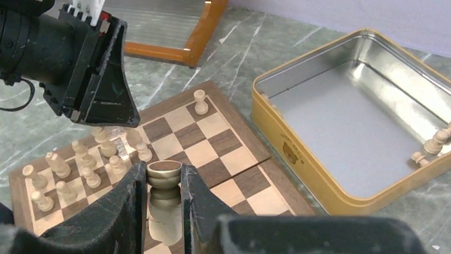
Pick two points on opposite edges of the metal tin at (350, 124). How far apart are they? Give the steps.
Actual size ≈ 19.7 cm
Edges: (287, 161), (439, 73)
Size in the image = √((439 − 287)² + (161 − 73)²) = 176 px
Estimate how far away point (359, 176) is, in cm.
35.8
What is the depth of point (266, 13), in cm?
55.4
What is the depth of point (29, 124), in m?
0.488
